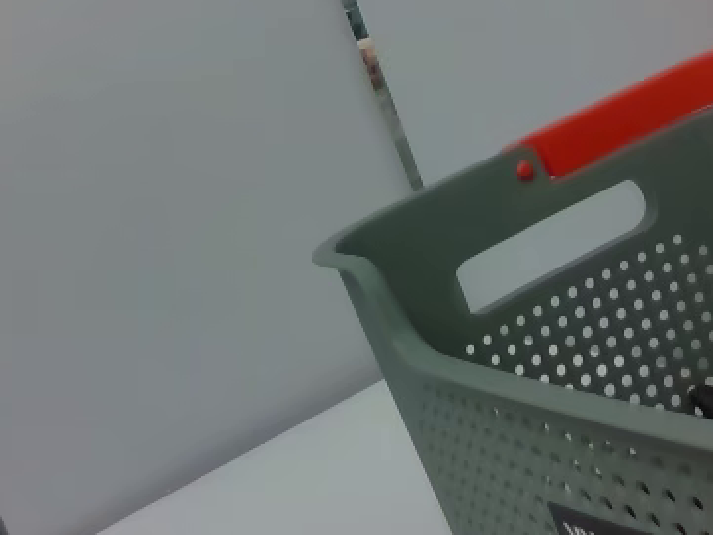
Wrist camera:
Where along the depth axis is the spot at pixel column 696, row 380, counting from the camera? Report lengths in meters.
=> 0.582 meters
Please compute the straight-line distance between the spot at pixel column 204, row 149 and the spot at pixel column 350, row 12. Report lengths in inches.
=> 6.0 inches
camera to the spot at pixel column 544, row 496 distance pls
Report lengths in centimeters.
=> 39.1 centimeters
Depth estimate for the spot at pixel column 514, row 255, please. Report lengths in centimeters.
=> 88.4 centimeters
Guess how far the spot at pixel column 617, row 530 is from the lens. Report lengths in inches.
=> 14.2 inches
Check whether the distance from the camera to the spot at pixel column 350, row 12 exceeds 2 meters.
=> no
